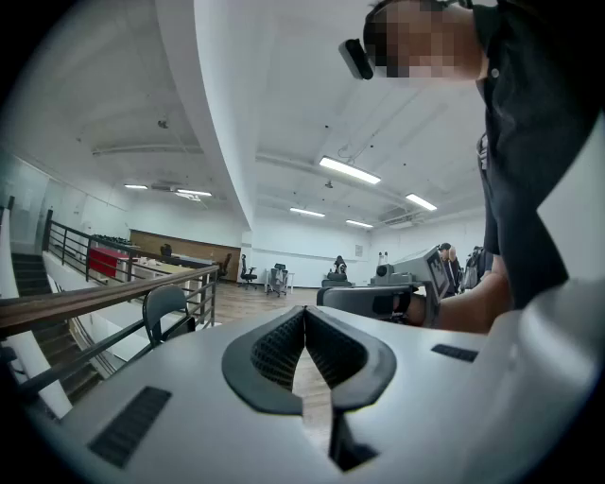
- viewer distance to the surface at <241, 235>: 5.34 metres
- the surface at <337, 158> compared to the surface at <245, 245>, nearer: the surface at <337, 158>
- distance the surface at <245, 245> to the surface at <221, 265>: 1.19 metres
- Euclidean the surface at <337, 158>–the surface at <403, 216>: 3.30 metres
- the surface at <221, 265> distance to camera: 4.95 metres
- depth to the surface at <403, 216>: 4.45 metres
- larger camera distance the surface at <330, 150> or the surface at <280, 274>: the surface at <280, 274>
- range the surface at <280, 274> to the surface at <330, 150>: 3.54 metres
